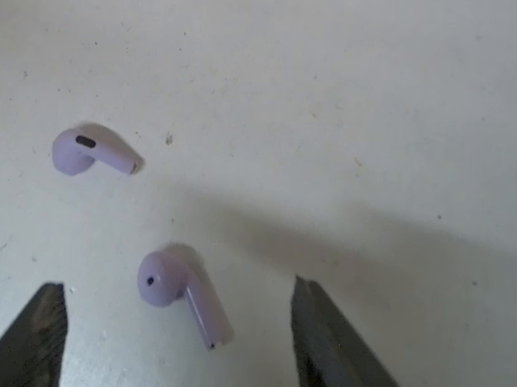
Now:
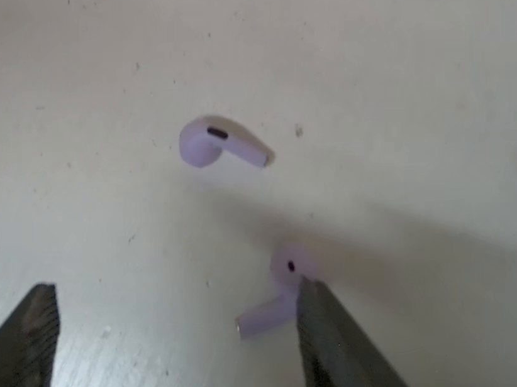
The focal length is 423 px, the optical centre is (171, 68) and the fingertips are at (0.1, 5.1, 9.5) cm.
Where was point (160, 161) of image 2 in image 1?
[37, 169]
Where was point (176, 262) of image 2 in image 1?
[43, 270]
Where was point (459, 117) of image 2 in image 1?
[314, 124]
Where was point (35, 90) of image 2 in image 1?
out of view
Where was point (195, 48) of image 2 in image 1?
[81, 57]
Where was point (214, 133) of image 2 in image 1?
[83, 142]
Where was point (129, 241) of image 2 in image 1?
[1, 249]
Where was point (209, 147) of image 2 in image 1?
[79, 156]
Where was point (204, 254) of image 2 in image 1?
[69, 260]
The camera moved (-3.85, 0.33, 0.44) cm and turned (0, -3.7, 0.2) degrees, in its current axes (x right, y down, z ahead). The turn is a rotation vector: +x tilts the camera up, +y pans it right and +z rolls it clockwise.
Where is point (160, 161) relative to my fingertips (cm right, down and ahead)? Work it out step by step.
Match in image 1: (37, 169)
Lens distortion: small
With the camera's turn undone = (37, 169) rotated by (0, 3.7, -0.2) degrees = (67, 168)
Disparity in x = 67 - 160 = -93 px
Pixels from centre = 67 - 171 = -104 px
Depth = (focal length × move right - pixels from centre × move ahead) / disparity = (423 × (-3.85) - (-104) × 0.44) / (-93) = (-1628.55 - (-45.76)) / (-93) = -1582.79 / (-93) = 17.0 cm
Right of the camera ≈ -0.5 cm
Down from the camera ≈ 3.5 cm
Offset = (right, down, depth) - fingertips = (-0.5, 3.5, 17.0) - (0.1, 5.1, 9.5) = (-0.6, -1.6, 7.5) cm
Would closing now pinch that exact spot? no
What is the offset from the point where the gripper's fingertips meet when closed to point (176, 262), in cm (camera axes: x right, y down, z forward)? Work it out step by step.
Match in image 1: (43, 270)
Lens distortion: small
With the camera's turn undone = (43, 270) rotated by (0, 3.7, -0.2) degrees = (73, 267)
Disparity in x = 73 - 176 = -103 px
Pixels from centre = 73 - 171 = -98 px
Depth = (focal length × move right - pixels from centre × move ahead) / disparity = (423 × (-3.85) - (-98) × 0.44) / (-103) = (-1628.55 - (-43.12)) / (-103) = -1585.43 / (-103) = 15.4 cm
Right of the camera ≈ 0.2 cm
Down from the camera ≈ 6.6 cm
Offset = (right, down, depth) - fingertips = (0.2, 6.6, 15.4) - (0.1, 5.1, 9.5) = (0.1, 1.5, 5.9) cm
Would closing now pinch that exact spot? no
